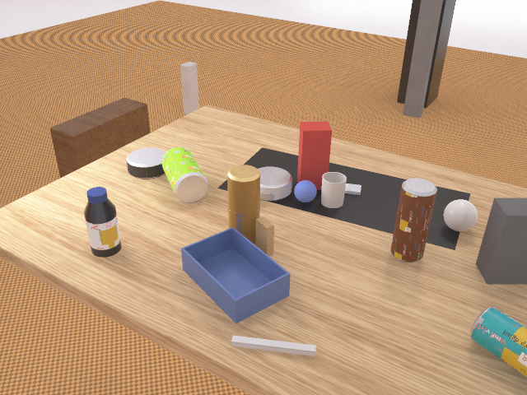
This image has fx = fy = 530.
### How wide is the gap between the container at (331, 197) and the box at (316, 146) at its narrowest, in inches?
1 inch

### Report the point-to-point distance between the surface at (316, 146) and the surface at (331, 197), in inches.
4 inches

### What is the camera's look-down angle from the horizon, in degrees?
31°

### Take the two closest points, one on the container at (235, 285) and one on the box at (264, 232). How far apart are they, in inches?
1 inch

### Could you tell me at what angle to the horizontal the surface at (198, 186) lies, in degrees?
90°

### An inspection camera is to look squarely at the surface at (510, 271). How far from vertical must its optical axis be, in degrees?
90°

